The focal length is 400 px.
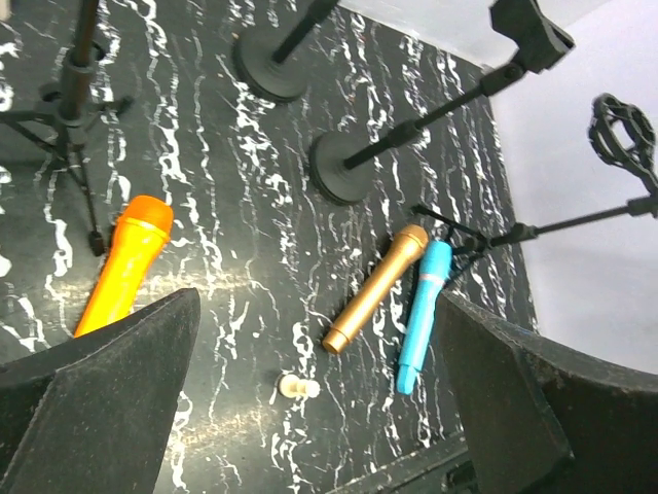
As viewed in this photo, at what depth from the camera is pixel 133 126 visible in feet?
1.397

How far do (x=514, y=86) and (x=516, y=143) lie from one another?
12.7 centimetres

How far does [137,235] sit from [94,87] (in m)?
0.173

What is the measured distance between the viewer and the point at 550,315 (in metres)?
0.811

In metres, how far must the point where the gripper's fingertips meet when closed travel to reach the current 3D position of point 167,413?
0.061

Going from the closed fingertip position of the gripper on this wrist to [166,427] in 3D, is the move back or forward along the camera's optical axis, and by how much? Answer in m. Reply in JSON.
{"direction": "back", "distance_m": 0.030}

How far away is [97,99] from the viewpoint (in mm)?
409

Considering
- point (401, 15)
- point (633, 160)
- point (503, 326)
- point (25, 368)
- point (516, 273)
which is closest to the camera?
point (25, 368)

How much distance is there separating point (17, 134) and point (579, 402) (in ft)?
1.499

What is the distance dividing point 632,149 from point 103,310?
545mm

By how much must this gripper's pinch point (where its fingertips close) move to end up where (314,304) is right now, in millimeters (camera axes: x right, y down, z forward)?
(-7, 50, 364)

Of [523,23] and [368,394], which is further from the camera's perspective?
[368,394]

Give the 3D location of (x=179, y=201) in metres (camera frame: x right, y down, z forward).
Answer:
(-0.155, -0.054, 0.439)

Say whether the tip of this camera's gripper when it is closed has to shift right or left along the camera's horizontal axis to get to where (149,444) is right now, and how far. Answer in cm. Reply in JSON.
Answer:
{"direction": "left", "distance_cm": 4.5}

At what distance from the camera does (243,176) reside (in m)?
0.491

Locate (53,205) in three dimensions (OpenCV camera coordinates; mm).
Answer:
(-248, -42, 369)

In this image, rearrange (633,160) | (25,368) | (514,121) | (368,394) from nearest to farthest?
(25,368) < (633,160) < (368,394) < (514,121)

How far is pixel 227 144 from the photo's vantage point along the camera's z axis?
1.597 feet

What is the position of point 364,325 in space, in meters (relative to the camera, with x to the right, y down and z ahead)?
(0.059, 0.103, 0.554)

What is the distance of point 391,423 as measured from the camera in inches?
21.55

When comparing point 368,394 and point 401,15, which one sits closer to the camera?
point 368,394

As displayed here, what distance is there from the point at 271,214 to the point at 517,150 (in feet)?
2.082

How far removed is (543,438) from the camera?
0.079m

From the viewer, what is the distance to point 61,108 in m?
0.293

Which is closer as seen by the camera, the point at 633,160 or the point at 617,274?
the point at 633,160

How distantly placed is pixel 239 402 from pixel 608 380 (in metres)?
0.416

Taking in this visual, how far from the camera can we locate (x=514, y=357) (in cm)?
9.0
